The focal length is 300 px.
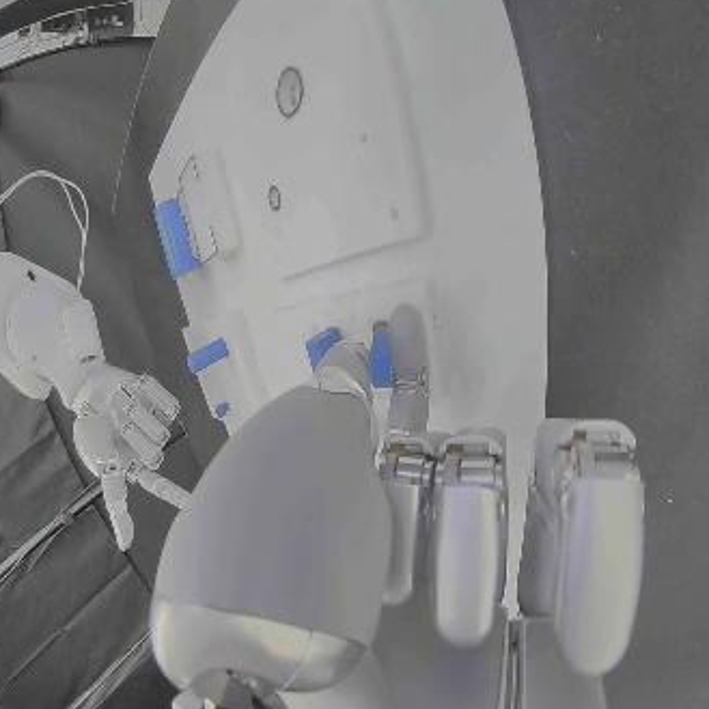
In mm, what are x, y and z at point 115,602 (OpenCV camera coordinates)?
(-929, 727, 729)

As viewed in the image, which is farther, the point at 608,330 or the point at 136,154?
the point at 136,154

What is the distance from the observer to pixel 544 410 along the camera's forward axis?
0.113 m

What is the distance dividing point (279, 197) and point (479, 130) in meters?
0.113

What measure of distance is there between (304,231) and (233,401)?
190mm

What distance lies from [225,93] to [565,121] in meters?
0.206

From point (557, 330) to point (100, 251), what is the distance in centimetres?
113.7

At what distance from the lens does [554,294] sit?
0.102 meters

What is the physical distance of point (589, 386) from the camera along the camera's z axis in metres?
0.101

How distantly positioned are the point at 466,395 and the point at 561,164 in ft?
0.300

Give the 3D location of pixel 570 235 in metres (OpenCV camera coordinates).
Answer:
(0.081, -0.039, 0.093)

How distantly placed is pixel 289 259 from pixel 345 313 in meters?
0.047

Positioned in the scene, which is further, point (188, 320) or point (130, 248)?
point (130, 248)

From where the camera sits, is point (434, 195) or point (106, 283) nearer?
point (434, 195)

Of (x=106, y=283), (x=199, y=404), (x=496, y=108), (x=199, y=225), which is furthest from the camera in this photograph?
(x=106, y=283)

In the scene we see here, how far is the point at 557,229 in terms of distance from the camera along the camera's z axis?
9.5 centimetres

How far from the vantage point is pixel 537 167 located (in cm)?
8.7

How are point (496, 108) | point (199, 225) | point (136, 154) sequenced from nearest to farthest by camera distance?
point (496, 108) → point (199, 225) → point (136, 154)

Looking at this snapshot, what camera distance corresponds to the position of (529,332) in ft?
0.356

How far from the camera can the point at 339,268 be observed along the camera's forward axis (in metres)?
0.162

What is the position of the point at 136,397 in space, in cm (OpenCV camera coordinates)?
(-22.0, 2.9, 24.9)

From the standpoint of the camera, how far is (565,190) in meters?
0.089

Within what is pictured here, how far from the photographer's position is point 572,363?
0.104m
